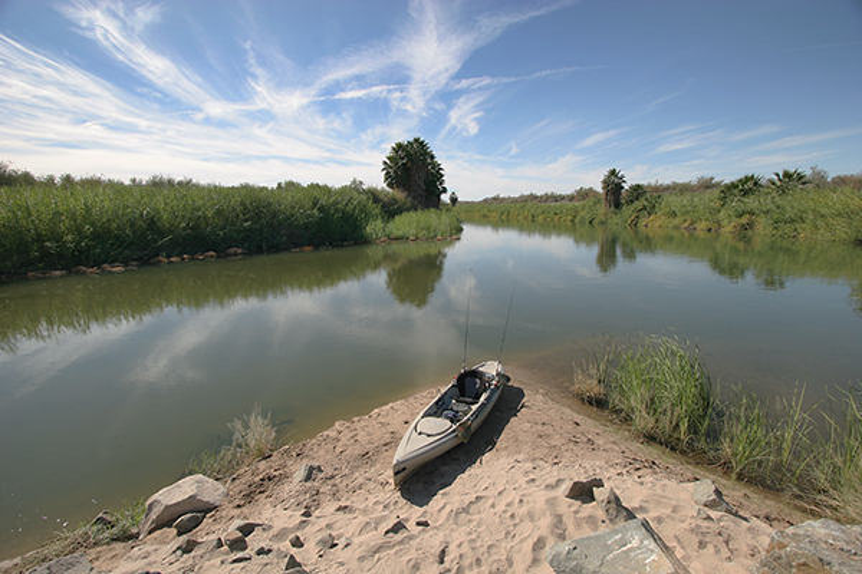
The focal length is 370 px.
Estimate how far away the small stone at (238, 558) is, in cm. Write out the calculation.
Edges: (227, 561), (252, 556)
Actual size ≈ 17.7 cm
Size in pixels = sqrt((252 - 227)^2 + (561 - 556)^2) = 25 px
Distance = focal length * actual size / size in pixels = 370 * 17.7 / 25 = 262.0 cm
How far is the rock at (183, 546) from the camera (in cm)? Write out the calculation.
Edges: (169, 546), (201, 543)
Actual size ≈ 24.1 cm
Size in pixels = sqrt((201 - 169)^2 + (546 - 543)^2) = 32 px
Distance = focal length * actual size / size in pixels = 370 * 24.1 / 32 = 278.7 cm
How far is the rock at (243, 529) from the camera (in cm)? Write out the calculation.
Edges: (231, 523), (261, 526)
Actual size ≈ 24.7 cm
Size in pixels = sqrt((261 - 231)^2 + (526 - 523)^2) = 30 px
Distance = focal length * actual size / size in pixels = 370 * 24.7 / 30 = 304.6 cm
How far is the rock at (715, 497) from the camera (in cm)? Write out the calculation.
Edges: (703, 479), (732, 514)
Actual size ≈ 39.0 cm
Size in pixels = sqrt((732 - 703)^2 + (514 - 479)^2) = 45 px
Distance = focal length * actual size / size in pixels = 370 * 39.0 / 45 = 320.7 cm
